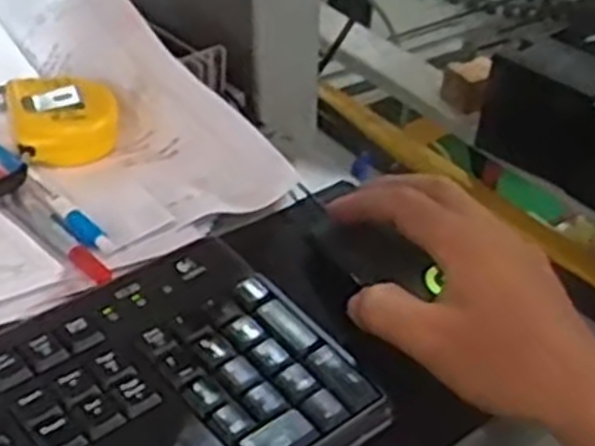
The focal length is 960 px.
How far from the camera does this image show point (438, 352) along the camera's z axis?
443 mm

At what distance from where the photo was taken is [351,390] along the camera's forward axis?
44.5 centimetres

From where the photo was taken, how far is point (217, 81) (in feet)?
2.080

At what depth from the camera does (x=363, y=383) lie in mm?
447

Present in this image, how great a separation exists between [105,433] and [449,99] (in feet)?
3.268

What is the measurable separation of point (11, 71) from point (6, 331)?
0.852 feet

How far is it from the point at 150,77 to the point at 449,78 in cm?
77.1

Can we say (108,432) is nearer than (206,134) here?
Yes

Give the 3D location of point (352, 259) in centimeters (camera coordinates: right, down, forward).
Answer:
(2.9, 1.9, 50.6)

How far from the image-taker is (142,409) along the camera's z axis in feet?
1.386

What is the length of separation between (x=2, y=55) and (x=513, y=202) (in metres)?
0.886

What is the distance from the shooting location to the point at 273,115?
670mm

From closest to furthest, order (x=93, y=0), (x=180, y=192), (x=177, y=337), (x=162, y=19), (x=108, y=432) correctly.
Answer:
1. (x=108, y=432)
2. (x=177, y=337)
3. (x=180, y=192)
4. (x=93, y=0)
5. (x=162, y=19)

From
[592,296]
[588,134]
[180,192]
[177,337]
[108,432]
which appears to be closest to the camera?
[108,432]

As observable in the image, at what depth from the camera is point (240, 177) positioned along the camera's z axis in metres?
0.576

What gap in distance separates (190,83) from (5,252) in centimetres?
16.4

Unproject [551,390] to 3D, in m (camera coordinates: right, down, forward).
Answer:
(0.112, 0.074, 0.420)

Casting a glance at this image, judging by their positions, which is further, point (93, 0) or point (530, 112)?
point (530, 112)

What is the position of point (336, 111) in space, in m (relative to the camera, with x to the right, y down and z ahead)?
(0.063, -0.180, 1.544)

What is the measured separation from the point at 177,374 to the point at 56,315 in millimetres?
68

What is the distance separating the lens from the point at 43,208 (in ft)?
1.736

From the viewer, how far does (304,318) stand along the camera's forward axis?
0.474 meters

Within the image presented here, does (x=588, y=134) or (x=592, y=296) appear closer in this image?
(x=588, y=134)
